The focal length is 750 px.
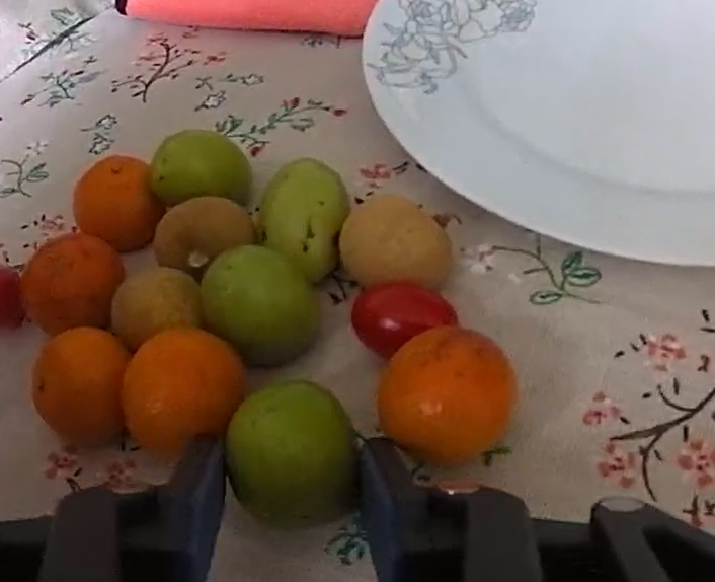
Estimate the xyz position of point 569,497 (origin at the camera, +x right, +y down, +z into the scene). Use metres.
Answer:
(0.049, 0.046, 0.162)

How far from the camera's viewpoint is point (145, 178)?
230 millimetres

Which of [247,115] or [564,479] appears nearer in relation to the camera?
[564,479]

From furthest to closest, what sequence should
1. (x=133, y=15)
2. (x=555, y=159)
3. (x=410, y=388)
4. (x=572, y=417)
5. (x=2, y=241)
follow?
(x=133, y=15) > (x=2, y=241) > (x=555, y=159) > (x=572, y=417) > (x=410, y=388)

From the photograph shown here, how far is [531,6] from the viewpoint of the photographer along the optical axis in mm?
280

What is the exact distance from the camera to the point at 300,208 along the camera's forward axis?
20.6cm

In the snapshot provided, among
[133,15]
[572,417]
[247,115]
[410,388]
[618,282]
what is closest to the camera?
[410,388]

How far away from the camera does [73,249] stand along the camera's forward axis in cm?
21.0

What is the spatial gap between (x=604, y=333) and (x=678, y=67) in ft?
0.405

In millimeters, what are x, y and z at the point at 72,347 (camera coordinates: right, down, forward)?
(-73, 15, 184)

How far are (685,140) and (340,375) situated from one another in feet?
0.441

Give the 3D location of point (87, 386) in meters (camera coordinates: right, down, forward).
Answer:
(-0.067, 0.024, 0.178)

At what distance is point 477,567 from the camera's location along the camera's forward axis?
0.078 m

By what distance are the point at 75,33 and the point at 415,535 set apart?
1.174 ft

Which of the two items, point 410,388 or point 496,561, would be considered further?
point 410,388

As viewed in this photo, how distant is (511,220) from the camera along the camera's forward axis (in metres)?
0.201

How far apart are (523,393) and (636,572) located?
0.354 feet

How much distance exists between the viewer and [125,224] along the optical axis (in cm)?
22.7

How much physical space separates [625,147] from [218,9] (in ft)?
0.624

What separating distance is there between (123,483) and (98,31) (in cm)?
26.7

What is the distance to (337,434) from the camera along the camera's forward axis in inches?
5.55

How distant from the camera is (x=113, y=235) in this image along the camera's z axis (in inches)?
9.00

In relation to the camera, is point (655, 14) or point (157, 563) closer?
point (157, 563)
